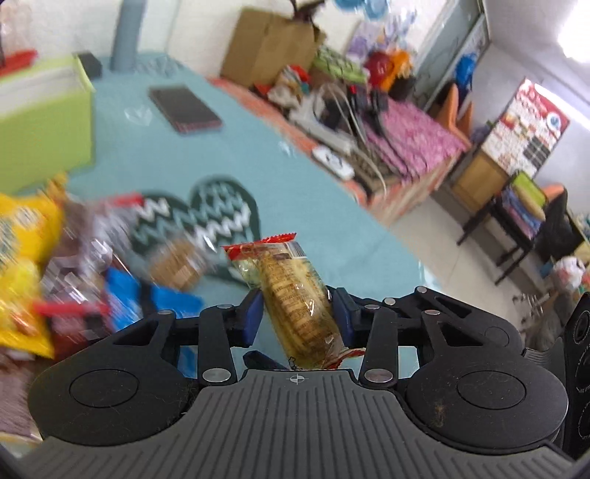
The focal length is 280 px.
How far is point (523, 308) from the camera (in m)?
1.848
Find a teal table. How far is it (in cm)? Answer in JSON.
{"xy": [332, 228], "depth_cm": 31.9}
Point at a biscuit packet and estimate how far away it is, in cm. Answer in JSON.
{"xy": [295, 294], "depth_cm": 13.5}
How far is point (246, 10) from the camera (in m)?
0.621
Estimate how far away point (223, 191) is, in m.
0.290
